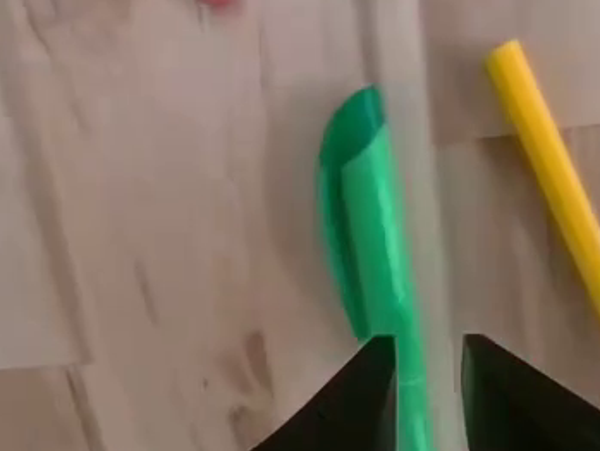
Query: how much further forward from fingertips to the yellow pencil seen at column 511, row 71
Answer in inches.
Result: 0.9 in
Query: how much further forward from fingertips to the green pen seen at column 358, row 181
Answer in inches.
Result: 0.7 in
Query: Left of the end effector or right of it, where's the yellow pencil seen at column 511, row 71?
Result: Right
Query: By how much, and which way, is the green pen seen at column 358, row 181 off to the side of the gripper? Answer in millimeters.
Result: 15 mm to the left
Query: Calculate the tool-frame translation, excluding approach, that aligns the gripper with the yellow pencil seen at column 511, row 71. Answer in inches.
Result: 0.6 in to the right, then 2.1 in up
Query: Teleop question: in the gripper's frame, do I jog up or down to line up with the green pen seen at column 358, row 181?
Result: Up
